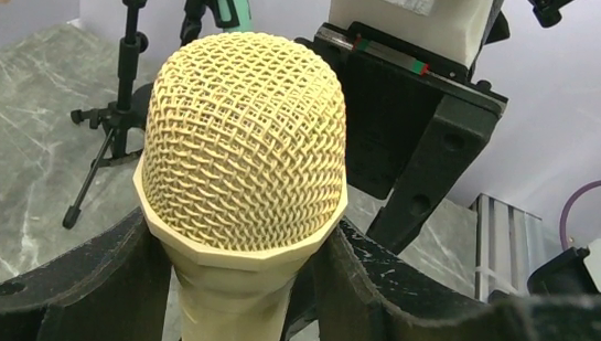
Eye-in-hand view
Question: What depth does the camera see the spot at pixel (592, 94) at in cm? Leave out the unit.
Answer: 60.5

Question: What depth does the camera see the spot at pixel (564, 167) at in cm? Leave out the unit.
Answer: 66.7

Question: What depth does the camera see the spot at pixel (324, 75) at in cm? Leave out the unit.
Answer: 9.9

